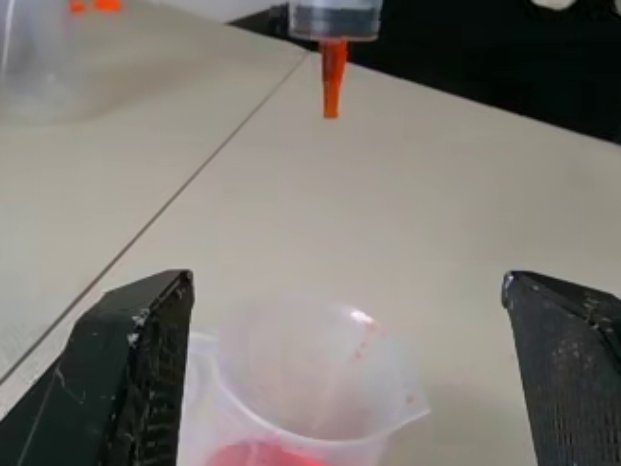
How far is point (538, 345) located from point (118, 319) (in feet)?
0.171

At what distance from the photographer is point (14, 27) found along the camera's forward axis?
50.4 cm

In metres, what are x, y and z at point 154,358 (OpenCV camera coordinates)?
(-0.017, 0.013, 0.078)

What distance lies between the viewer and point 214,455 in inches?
10.41

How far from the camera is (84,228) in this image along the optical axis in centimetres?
44.2

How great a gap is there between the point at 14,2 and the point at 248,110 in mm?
212

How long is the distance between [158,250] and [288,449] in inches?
8.60

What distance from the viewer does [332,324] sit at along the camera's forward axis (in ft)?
0.964

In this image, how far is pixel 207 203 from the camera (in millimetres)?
500

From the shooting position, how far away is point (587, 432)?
0.078 meters

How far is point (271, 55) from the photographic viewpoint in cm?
77.2

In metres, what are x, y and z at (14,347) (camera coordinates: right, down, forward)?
(-0.141, 0.055, 0.347)

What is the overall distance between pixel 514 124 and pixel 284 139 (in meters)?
0.292

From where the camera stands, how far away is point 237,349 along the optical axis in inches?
11.45

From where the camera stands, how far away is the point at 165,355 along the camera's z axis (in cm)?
8.4

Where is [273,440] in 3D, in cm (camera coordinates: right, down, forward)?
(-1.3, 6.9, 24.7)
